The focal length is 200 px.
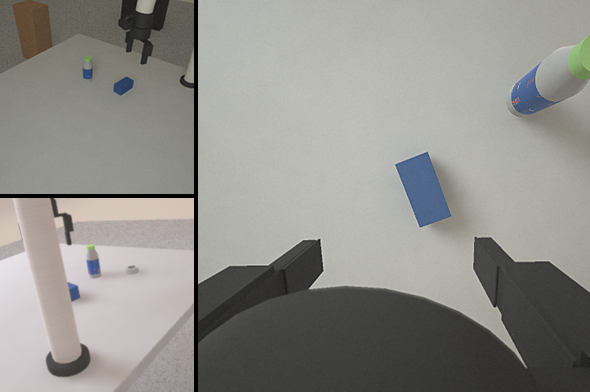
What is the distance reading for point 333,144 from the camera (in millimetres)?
300

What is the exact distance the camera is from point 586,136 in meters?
0.25

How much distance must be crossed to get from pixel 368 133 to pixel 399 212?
0.12 m

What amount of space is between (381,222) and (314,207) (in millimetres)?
102

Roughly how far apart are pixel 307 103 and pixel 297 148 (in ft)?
0.21

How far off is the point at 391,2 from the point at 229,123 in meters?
0.28

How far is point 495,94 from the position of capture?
26.1cm

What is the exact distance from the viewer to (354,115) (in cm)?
29.0

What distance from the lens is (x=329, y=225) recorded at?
1.047 feet

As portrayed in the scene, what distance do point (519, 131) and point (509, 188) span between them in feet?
0.26

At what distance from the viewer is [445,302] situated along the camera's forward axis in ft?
1.03

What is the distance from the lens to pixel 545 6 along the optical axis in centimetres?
23.9

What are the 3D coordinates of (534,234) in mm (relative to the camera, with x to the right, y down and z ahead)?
(211, 59, 282)

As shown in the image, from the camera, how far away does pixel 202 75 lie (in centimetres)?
30.9

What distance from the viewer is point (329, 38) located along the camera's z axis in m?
0.28

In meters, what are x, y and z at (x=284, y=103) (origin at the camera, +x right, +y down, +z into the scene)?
(-0.149, -0.127, 0.300)

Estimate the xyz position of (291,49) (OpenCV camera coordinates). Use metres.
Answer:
(-0.134, -0.195, 0.288)

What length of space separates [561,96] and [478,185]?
136 mm
